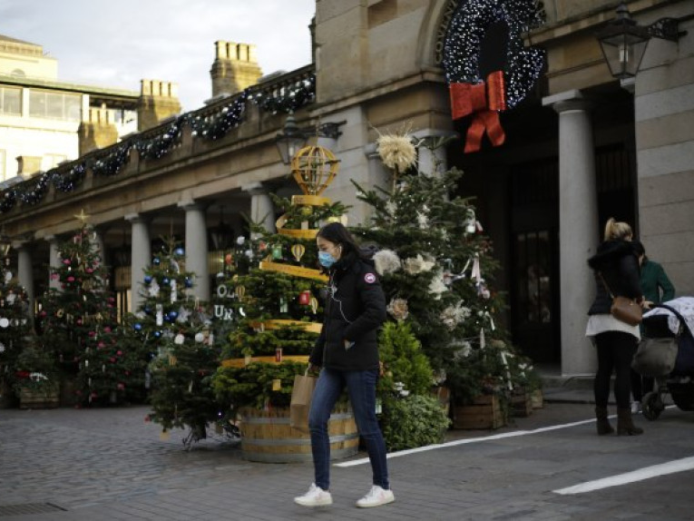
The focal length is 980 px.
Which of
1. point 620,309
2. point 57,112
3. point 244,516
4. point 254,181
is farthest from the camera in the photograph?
point 57,112

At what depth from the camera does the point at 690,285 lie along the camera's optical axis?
1358cm

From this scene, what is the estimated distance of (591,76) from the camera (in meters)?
15.7

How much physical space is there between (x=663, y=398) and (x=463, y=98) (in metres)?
7.53

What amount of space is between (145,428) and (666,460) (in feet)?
28.6

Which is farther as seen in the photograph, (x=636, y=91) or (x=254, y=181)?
(x=254, y=181)

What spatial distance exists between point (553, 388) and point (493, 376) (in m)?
4.03

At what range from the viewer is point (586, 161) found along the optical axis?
16.0 m

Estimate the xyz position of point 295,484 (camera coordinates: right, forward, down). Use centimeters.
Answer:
(-45, 865, 197)

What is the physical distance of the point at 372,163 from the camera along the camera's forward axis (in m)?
20.4

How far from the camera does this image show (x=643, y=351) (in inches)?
403

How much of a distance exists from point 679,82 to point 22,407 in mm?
14477

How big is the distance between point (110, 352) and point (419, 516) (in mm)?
14791

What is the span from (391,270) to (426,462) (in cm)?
248

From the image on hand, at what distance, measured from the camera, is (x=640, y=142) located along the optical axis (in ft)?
47.3

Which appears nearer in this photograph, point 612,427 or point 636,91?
point 612,427

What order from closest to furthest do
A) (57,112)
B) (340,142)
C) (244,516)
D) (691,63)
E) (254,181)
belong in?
(244,516) < (691,63) < (340,142) < (254,181) < (57,112)

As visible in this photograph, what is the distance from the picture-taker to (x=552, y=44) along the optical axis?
636 inches

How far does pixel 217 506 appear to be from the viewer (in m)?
7.67

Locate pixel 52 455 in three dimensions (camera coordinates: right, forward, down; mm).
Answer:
(-3523, 11786, 2325)

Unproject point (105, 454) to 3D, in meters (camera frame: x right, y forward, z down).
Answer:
(-2.85, 11.66, 2.29)

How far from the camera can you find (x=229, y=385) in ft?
34.1

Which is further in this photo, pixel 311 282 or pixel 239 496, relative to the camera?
pixel 311 282
